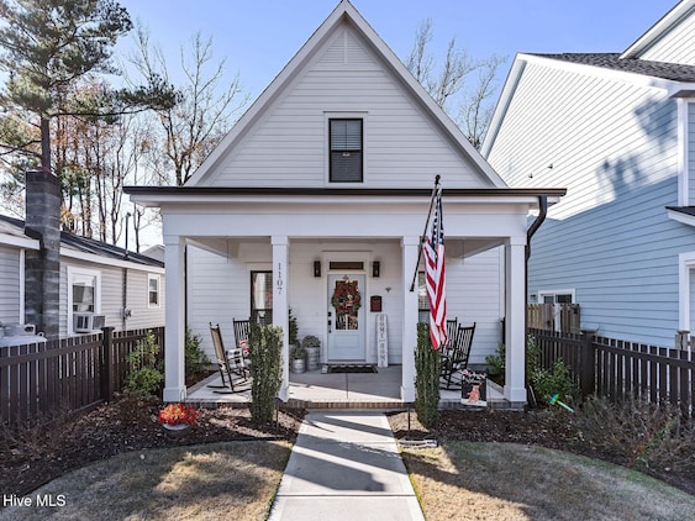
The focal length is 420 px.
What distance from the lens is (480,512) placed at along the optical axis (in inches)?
136

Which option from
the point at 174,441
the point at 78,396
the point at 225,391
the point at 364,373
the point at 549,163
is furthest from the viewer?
the point at 549,163

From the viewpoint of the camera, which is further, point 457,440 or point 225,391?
point 225,391

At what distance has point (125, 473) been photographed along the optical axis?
4145 mm

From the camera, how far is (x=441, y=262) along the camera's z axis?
5.29m

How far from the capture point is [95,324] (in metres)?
9.77

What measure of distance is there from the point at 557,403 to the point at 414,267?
2.93m

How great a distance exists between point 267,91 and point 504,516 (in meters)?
7.63

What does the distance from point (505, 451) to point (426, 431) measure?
1.01m

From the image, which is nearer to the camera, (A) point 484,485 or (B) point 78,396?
(A) point 484,485

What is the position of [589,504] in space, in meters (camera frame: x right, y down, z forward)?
(2.05, 2.07, 3.59)

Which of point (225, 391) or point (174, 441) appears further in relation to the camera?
point (225, 391)

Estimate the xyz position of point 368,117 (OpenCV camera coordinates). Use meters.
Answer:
(0.41, -2.80, 8.32)

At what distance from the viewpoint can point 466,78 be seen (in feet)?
65.8

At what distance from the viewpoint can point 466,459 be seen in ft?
14.8

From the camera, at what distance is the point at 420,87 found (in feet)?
26.8

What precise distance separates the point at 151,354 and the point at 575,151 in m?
10.6

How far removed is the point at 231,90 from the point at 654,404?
62.8 feet

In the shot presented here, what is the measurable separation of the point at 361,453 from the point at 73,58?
533 inches

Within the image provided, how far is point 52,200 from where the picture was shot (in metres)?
8.28

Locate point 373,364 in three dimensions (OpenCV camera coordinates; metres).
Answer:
(0.59, 2.38, 9.65)

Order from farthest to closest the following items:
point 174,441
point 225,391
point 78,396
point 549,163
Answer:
point 549,163, point 225,391, point 78,396, point 174,441

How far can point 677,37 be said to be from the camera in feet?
30.8
